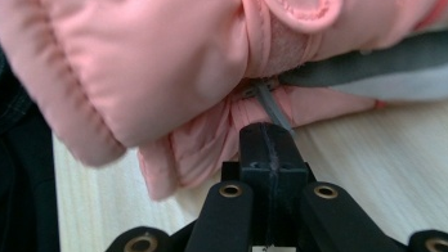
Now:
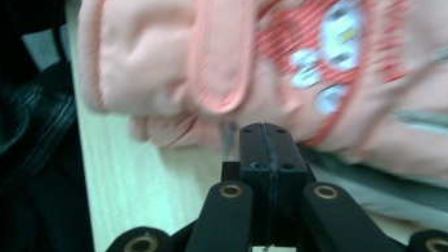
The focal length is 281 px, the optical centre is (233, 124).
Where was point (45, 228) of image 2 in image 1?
[27, 176]
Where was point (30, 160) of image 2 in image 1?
[10, 107]
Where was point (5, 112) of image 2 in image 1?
out of view
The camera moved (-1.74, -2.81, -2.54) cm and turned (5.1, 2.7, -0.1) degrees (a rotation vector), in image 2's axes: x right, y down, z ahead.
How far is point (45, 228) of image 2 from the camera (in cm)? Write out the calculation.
In image 1: (27, 176)
Lens distortion: small
Corrected for the turn = (27, 176) rotated by (-5.1, -2.7, 0.1) degrees = (1, 204)
Shift in x = 1 − 45 = -44 px
Pixels from centre = 1 − 233 = -232 px
Depth = (focal length × move right − pixels from centre × move ahead) ÷ shift = (281 × (-1.74) − (-232) × (-2.54)) ÷ (-44) = (-488.94 − 589.28) ÷ (-44) = -1078.22 ÷ (-44) = 24.5 cm
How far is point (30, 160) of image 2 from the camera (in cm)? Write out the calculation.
In image 1: (10, 107)
Lens distortion: small
Corrected for the turn = (10, 107) rotated by (-5.1, -2.7, 0.1) degrees = (-12, 131)
Shift in x = -12 − 30 = -42 px
Pixels from centre = -12 − 233 = -245 px
Depth = (focal length × move right − pixels from centre × move ahead) ÷ shift = (281 × (-1.74) − (-245) × (-2.54)) ÷ (-42) = (-488.94 − 622.3) ÷ (-42) = -1111.24 ÷ (-42) = 26.5 cm
